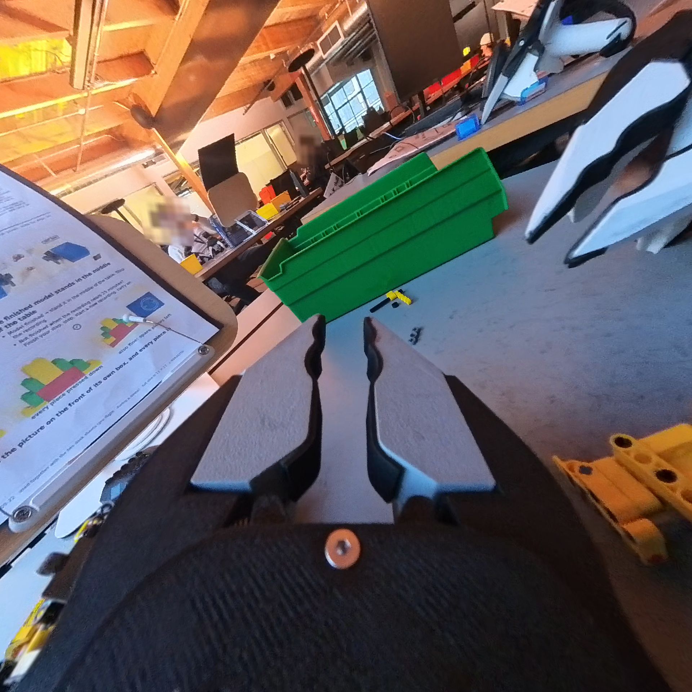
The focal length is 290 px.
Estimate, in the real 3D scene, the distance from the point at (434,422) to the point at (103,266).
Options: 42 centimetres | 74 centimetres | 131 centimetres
42 centimetres
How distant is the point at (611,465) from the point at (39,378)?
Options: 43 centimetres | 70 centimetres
43 centimetres
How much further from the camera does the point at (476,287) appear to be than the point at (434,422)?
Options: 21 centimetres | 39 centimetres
21 centimetres
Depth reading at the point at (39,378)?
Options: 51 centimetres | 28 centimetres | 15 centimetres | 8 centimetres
28 centimetres
